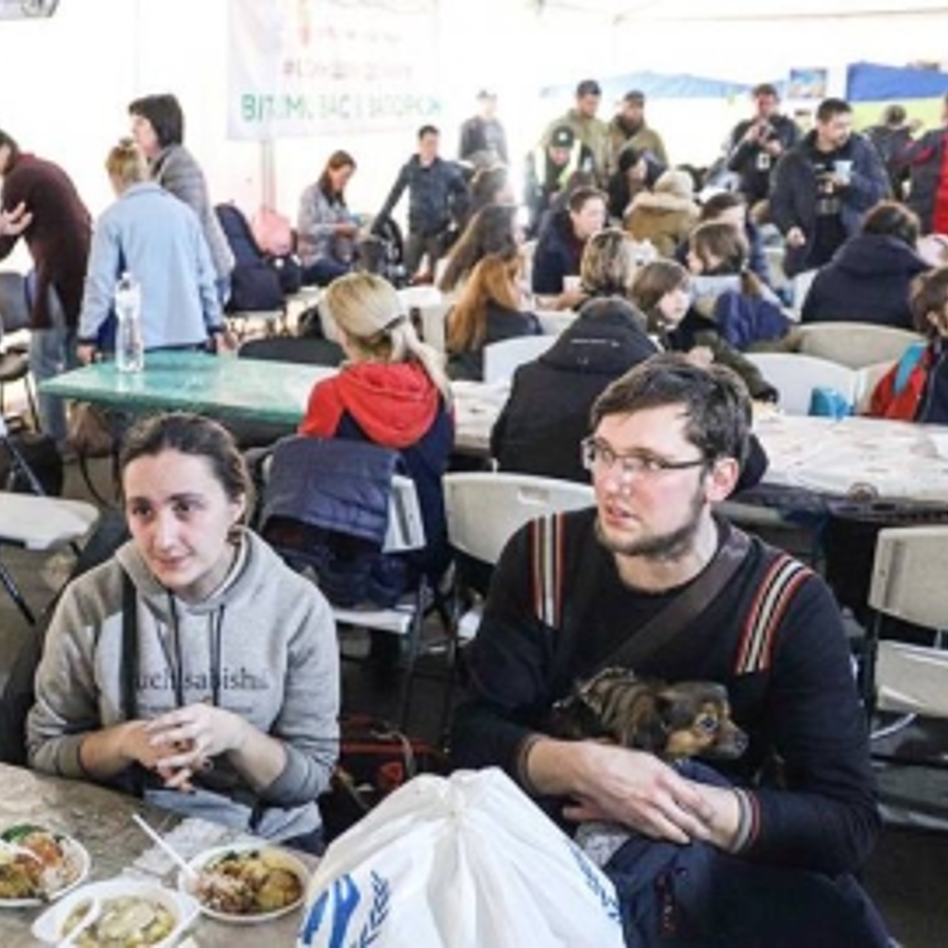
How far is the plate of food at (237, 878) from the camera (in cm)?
171.2
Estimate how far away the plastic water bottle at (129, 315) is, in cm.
535.2
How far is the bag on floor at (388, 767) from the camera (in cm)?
258.6
